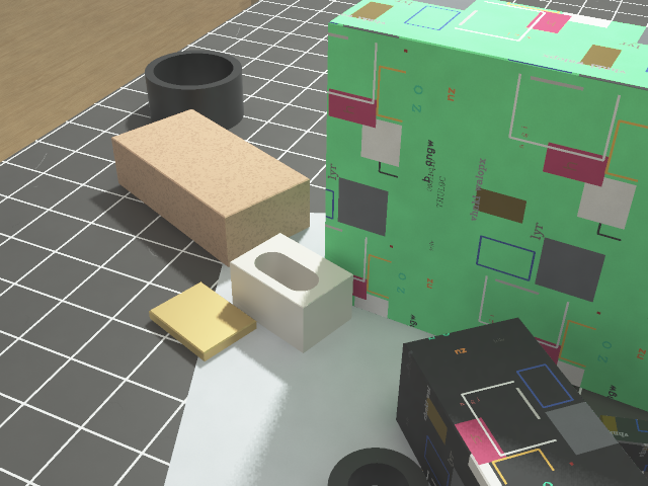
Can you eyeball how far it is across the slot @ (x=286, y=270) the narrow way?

0.024 metres

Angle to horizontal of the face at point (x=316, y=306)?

89°

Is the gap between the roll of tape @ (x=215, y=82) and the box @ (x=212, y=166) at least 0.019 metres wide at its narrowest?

yes

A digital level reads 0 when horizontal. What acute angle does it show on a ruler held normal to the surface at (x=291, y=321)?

0°

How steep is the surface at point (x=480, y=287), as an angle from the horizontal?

90°

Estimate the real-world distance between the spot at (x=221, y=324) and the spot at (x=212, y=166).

0.148 metres

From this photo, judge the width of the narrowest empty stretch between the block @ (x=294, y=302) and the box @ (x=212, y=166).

0.033 metres

